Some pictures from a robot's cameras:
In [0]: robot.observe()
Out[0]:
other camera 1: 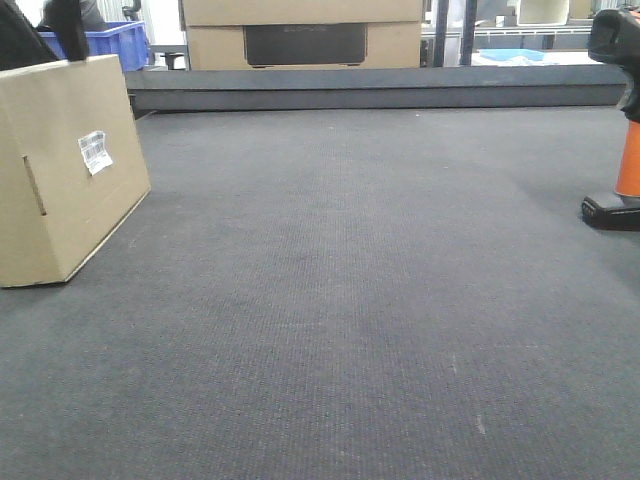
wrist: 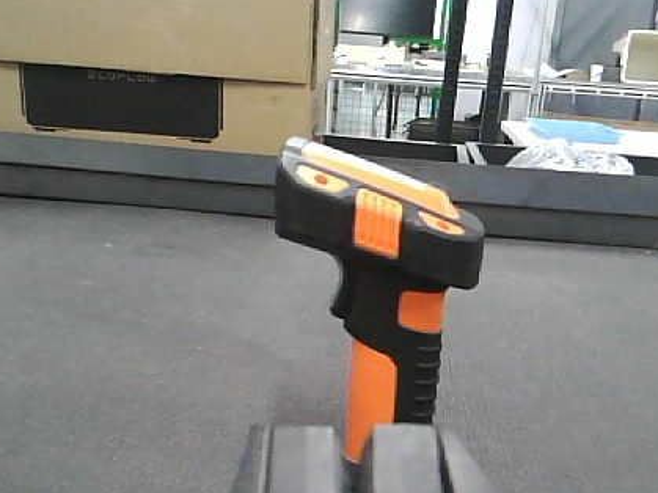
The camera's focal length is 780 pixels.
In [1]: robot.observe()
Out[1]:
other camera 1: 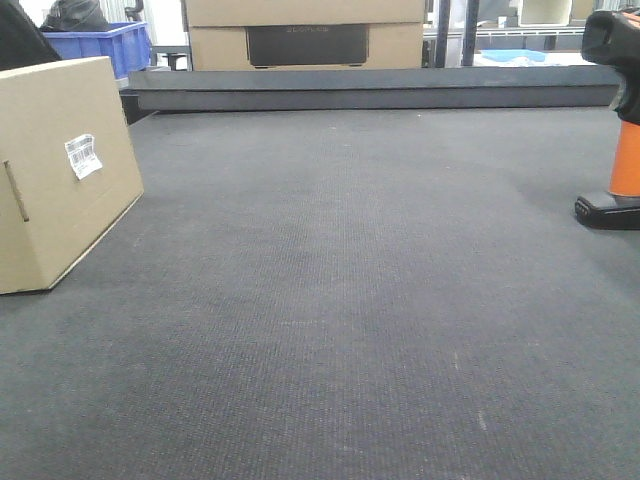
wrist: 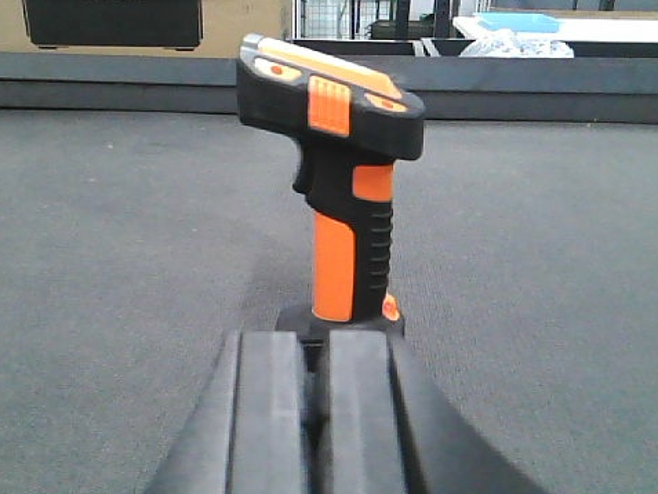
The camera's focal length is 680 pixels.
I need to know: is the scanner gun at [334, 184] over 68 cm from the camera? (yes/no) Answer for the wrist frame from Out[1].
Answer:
No.
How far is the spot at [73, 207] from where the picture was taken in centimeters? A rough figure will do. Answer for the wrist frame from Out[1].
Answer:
About 61 cm.
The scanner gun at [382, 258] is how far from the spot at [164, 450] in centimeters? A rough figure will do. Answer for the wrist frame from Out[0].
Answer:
About 19 cm.
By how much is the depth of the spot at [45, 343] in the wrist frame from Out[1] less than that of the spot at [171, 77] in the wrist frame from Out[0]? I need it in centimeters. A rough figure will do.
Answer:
54 cm.
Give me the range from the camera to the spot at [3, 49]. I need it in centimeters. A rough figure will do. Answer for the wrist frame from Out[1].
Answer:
About 93 cm.
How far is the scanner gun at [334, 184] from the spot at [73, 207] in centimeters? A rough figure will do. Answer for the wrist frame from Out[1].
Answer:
About 35 cm.
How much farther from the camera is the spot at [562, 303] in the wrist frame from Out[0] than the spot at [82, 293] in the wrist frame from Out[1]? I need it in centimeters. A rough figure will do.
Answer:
23 cm.
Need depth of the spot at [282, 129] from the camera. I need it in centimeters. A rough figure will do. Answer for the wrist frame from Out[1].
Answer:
About 33 cm.
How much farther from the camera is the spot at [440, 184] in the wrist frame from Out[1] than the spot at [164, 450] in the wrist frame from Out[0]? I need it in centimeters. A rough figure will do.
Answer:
25 cm.
